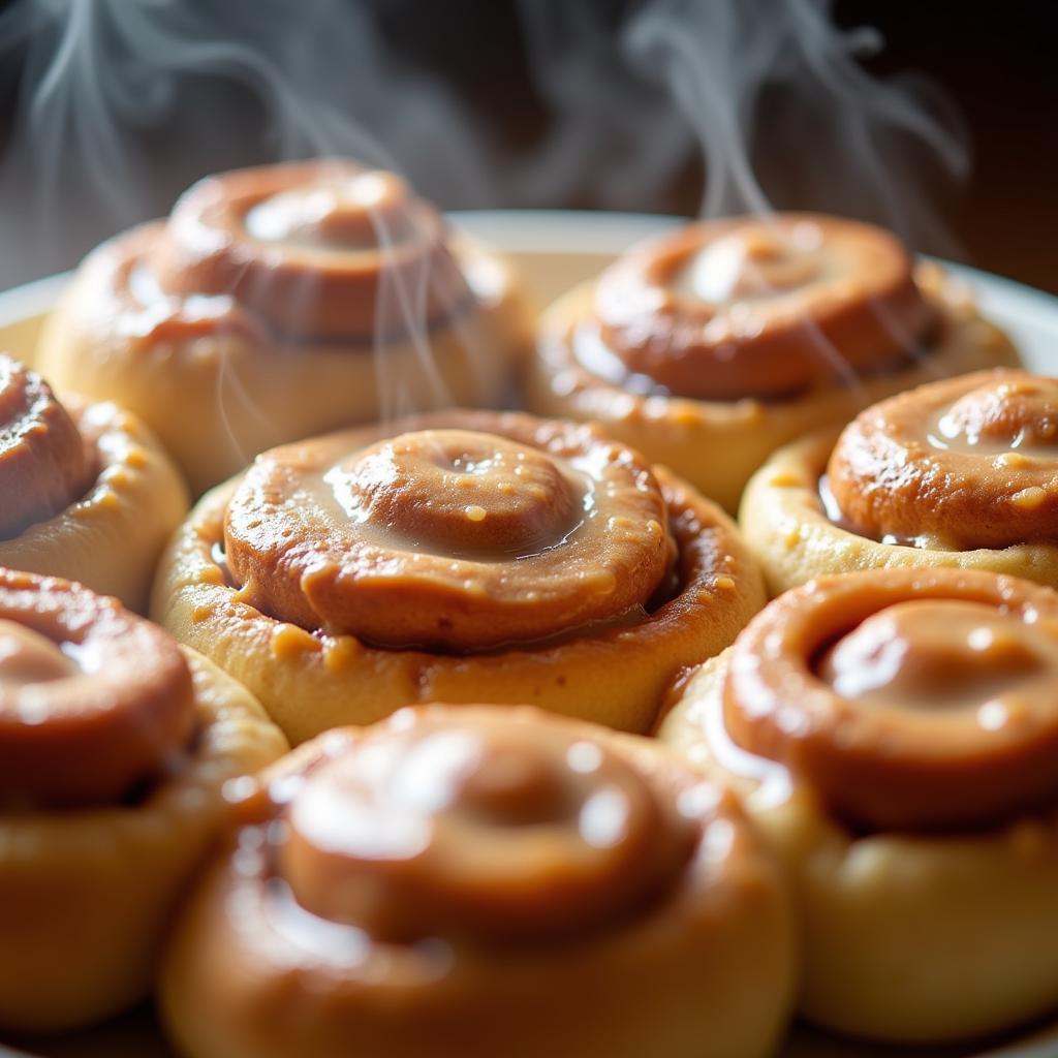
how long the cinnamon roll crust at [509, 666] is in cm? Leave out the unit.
8.8
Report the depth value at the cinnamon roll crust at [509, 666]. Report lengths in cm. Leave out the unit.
31.5
